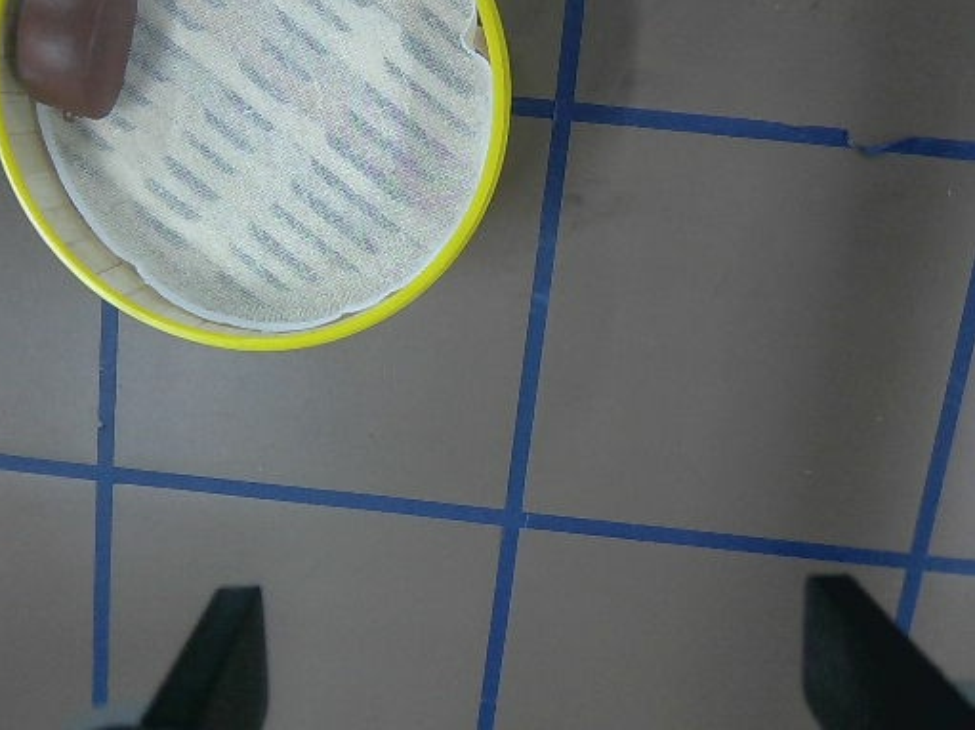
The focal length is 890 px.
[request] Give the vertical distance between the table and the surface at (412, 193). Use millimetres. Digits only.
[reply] 89
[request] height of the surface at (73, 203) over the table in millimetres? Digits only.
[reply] 96
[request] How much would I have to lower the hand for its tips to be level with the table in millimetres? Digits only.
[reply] 341
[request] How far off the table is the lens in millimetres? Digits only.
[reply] 487
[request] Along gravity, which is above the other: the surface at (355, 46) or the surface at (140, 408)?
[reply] surface at (355, 46)
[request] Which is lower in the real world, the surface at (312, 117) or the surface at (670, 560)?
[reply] surface at (670, 560)
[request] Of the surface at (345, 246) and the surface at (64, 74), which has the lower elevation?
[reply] surface at (345, 246)
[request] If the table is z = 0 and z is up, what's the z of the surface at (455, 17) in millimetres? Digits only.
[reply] 90
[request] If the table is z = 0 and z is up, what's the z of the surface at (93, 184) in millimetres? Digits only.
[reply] 91
